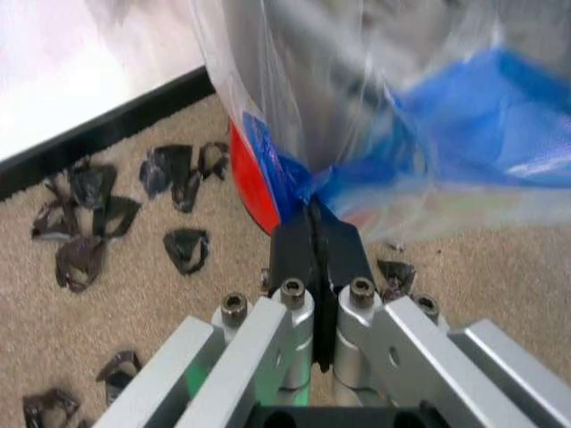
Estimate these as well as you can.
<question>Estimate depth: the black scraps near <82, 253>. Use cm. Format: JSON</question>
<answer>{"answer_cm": 41.3}</answer>
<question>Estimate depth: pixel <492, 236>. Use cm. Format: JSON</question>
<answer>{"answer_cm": 51.7}</answer>
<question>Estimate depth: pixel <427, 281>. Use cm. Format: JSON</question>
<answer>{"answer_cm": 47.2}</answer>
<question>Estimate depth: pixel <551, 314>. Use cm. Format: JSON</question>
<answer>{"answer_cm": 48.2}</answer>
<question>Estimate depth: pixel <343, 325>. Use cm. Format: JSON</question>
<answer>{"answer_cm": 9.2}</answer>
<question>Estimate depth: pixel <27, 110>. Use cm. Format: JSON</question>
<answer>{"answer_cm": 37.1}</answer>
